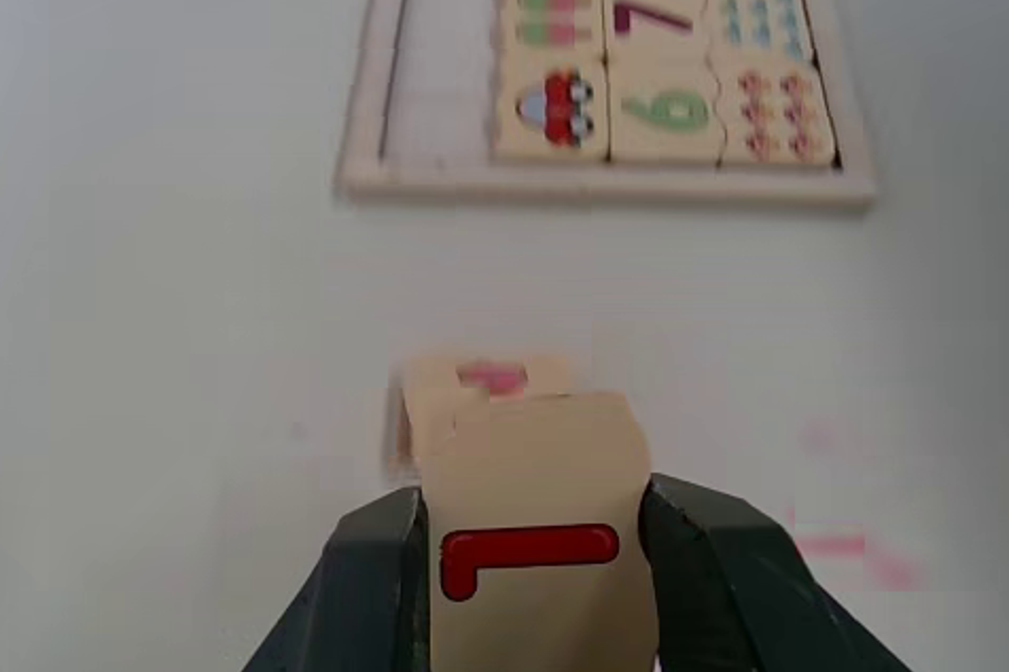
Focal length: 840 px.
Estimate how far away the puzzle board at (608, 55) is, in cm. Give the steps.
Physical span ≈ 13.0 cm
Endpoints: (359, 51), (842, 59)
Span in pixels = √((842 - 359)² + (59 - 51)²) = 483 px
Distance = focal length × physical span / span in pixels = 840 × 13.0 / 483 = 22.6 cm
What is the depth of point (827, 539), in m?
0.158
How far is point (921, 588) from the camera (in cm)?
15.3
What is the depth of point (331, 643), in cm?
6.7
